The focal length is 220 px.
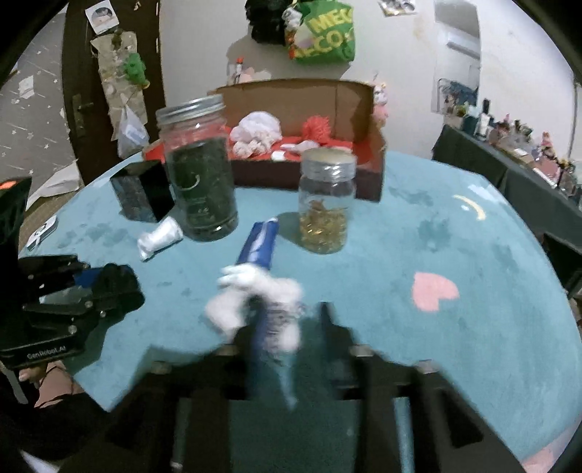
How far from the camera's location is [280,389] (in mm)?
106

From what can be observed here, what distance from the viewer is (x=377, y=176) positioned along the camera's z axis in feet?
0.722

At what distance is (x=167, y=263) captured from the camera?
180 millimetres

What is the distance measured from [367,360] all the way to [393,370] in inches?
0.46

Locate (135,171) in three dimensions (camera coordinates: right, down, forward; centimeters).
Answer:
(-17.6, -9.0, 19.4)

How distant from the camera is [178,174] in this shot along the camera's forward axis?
6.09 inches

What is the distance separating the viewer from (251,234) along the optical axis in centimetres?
19.1

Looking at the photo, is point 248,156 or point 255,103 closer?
point 248,156

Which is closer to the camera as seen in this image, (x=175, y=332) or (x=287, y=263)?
(x=175, y=332)

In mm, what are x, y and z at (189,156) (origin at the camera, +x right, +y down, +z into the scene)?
(-77, -73, 145)

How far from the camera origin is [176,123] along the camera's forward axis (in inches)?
4.94

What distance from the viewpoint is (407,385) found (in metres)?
0.066

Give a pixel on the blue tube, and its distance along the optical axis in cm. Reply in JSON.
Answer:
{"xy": [259, 244], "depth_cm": 17.3}

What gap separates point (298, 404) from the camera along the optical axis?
100 millimetres

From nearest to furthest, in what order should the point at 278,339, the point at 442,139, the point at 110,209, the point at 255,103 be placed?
1. the point at 278,339
2. the point at 110,209
3. the point at 255,103
4. the point at 442,139

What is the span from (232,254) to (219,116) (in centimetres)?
11.5

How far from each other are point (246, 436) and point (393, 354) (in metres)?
0.098

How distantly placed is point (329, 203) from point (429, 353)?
12.6 centimetres
